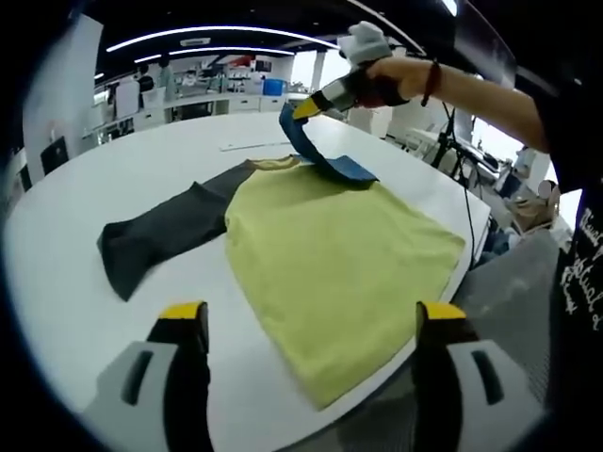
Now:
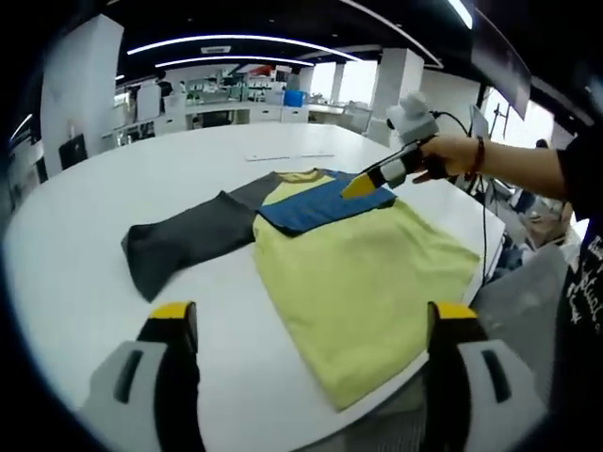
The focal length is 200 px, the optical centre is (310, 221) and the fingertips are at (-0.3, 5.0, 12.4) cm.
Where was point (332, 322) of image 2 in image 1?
[308, 313]
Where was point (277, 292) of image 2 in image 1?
[250, 283]
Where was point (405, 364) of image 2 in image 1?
[389, 357]
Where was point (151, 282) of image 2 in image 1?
[126, 280]
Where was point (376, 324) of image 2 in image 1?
[355, 314]
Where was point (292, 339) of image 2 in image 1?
[267, 333]
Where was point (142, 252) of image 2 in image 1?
[117, 251]
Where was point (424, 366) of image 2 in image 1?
[410, 359]
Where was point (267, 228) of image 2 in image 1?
[238, 217]
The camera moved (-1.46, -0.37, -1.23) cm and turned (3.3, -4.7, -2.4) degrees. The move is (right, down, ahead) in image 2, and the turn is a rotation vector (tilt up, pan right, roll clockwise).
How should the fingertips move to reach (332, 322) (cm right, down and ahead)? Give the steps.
Same point in image 1: (308, 313)
Lens distortion: too large to triangulate
Estimated depth ≈ 19.1 cm
Right of the camera ≈ 2.3 cm
Down from the camera ≈ 10.7 cm
Offset = (right, down, depth) − fingertips = (2.3, 10.7, 19.1) − (-0.3, 5.0, 12.4) = (2.6, 5.7, 6.7) cm
Would closing now pinch that exact spot? no
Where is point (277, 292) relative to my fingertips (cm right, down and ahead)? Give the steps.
Same point in image 1: (250, 283)
Lens distortion: too large to triangulate
Estimated depth ≈ 21.3 cm
Right of the camera ≈ -3.7 cm
Down from the camera ≈ 8.0 cm
Offset = (right, down, depth) − fingertips = (-3.7, 8.0, 21.3) − (-0.3, 5.0, 12.4) = (-3.4, 3.0, 8.9) cm
Would closing now pinch that exact spot? no
